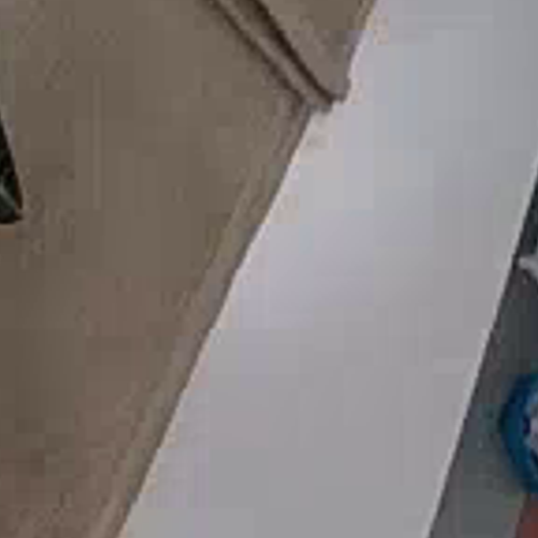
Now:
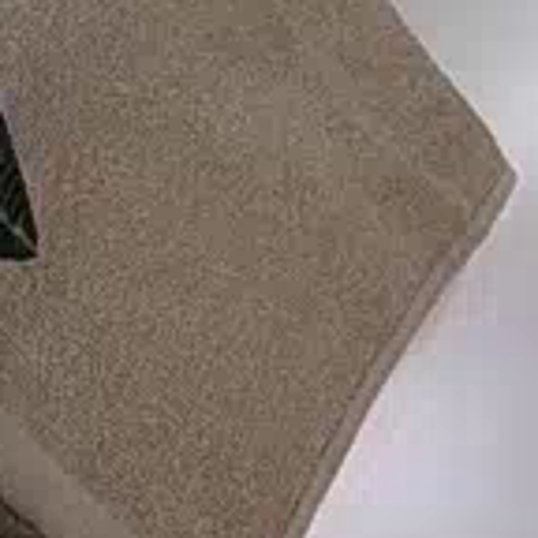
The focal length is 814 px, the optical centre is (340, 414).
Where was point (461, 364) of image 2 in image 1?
out of view
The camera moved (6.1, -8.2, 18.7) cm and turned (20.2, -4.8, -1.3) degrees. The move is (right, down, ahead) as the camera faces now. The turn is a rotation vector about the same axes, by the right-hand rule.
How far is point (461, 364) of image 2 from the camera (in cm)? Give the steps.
In image 1: out of view, so can't triangulate
Depth by eye ≈ 36.2 cm
